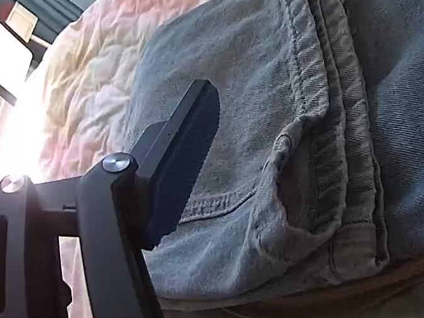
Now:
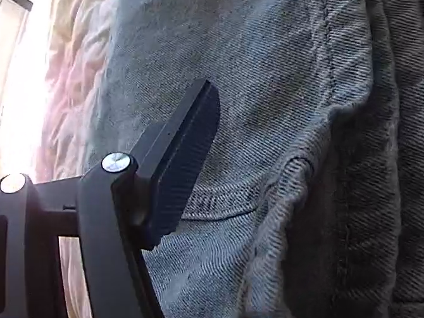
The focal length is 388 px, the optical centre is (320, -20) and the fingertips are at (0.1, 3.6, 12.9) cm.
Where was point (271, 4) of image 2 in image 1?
[264, 71]
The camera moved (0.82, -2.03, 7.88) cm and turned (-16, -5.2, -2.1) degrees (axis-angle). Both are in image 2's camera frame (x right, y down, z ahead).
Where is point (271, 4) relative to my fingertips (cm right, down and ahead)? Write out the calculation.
Same point in image 1: (264, 71)
Lens distortion: small
Without the rotation = (264, 71) rotated by (16, 5.2, 2.1) degrees = (300, -41)
Parallax in y = -41 − 4 = -45 px
Pixels from centre = -41 − (-20) = -21 px
Depth = (focal length × move down − pixels from centre × move ahead) ÷ parallax = (388 × (-2.03) − (-21) × 7.88) ÷ (-45) = (-787.64 − (-165.48)) ÷ (-45) = -622.16 ÷ (-45) = 13.8 cm
Right of the camera = (x − centre x) × depth ÷ focal length = (271 − 320) × 13.8 ÷ 388 = -1.7 cm
Down from the camera = (y − centre y) × depth ÷ focal length = (4 − (-20)) × 13.8 ÷ 388 = 0.9 cm
Offset = (right, down, depth) − fingertips = (-1.7, 0.9, 13.8) − (0.1, 3.6, 12.9) = (-1.8, -2.7, 0.9) cm
Would closing now pinch that exact spot? no
